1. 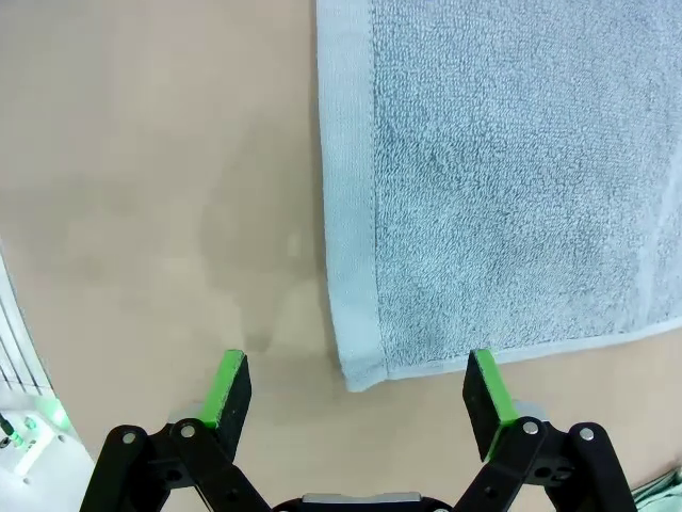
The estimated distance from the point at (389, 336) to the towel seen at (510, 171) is 81 millimeters.
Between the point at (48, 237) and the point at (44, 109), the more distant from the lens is the point at (48, 237).
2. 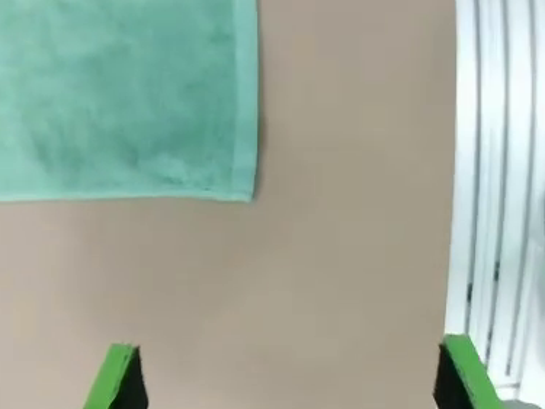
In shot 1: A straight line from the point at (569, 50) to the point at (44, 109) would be 208 millimeters long.
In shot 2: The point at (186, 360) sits 482 millimeters from the camera.
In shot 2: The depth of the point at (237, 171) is 421 millimeters.
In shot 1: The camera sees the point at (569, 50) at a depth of 114 millimeters.
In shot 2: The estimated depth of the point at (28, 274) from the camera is 485 millimeters.
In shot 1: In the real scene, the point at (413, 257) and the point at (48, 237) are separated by 154 millimeters, point to point.
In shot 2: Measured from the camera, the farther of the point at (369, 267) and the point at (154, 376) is the point at (154, 376).
